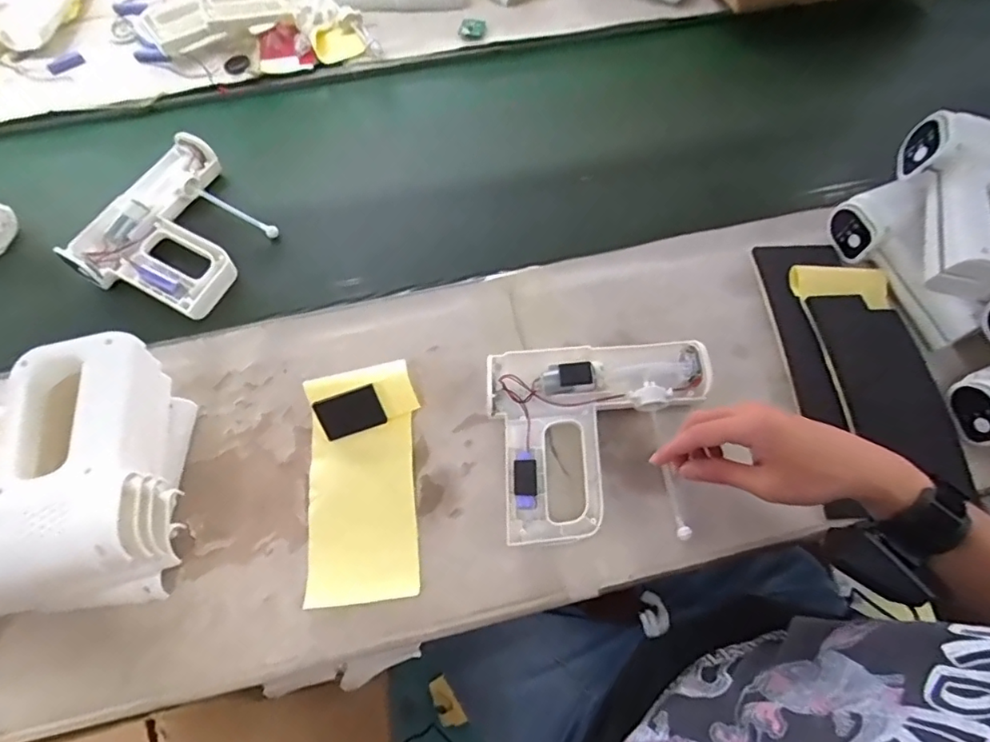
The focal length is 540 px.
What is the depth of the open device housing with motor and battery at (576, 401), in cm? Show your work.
Endpoints: (487, 386), (711, 386)
Physical span ~ 21.0 cm
Apparent span = 711 - 487 = 224 px
Distance from the camera = focal length * physical span / apparent span = 540 * 21.0 / 224 = 50.6 cm
